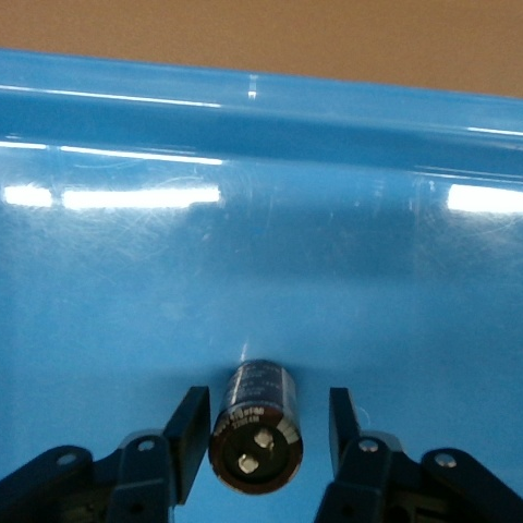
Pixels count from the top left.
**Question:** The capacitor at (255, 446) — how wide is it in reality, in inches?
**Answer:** 1.0 in.

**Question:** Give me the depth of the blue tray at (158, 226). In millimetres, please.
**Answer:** 170 mm.

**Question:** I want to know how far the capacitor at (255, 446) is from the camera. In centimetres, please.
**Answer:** 12.8 cm.

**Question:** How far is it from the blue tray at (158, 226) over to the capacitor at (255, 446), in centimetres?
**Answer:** 9.3 cm.

